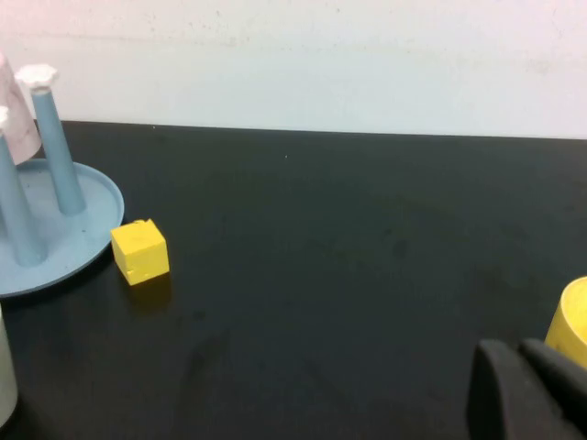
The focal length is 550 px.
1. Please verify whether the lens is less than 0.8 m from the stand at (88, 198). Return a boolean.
True
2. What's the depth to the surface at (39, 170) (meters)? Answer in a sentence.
The camera is separated from the surface at (39, 170) by 0.454 m.
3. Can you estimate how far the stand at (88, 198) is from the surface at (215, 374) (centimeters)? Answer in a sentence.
The direct distance between the surface at (215, 374) and the stand at (88, 198) works out to 19.1 cm.
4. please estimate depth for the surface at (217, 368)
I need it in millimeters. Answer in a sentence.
Seen from the camera, the surface at (217, 368) lies at a depth of 333 mm.
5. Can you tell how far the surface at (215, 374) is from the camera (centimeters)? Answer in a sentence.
The z-distance from the camera to the surface at (215, 374) is 33.0 cm.
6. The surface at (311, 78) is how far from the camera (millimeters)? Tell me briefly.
The depth of the surface at (311, 78) is 518 mm.
